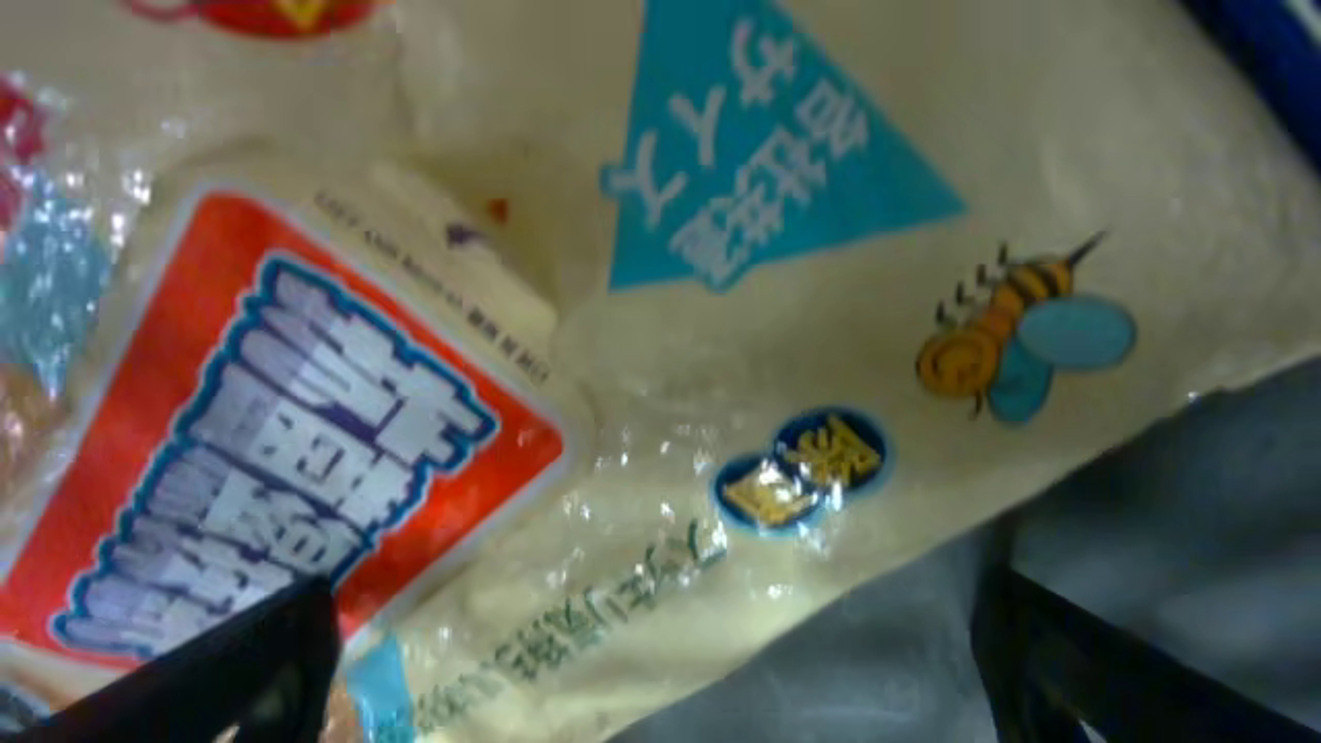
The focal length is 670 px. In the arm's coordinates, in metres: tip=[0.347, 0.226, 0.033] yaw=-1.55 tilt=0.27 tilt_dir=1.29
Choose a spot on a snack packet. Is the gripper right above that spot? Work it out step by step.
Snack packet: pixel (915, 234)
Spot straight below the gripper: (656, 610)
Error right in the picture: about 0.026 m
Error up in the picture: about 0.055 m
Picture right, in the arm's axes = (cos(yaw), sin(yaw)) = (cos(-1.55), sin(-1.55)) = (0.021, -1.000)
Picture up, in the arm's axes = (-sin(yaw), cos(yaw)) = (1.000, 0.021)
Move = error right * picture right + error up * picture up = 0.026 * (0.021, -1.000) + 0.055 * (1.000, 0.021) = (0.056, -0.025) m
New position = tip + move = (0.347, 0.226) + (0.056, -0.025) = (0.403, 0.201) m
Distance to move = sqrt(0.056^2 + (-0.025)^2) = 0.061 m
Lined up (within 0.02 m)? 0.061 >= 0.02, so no
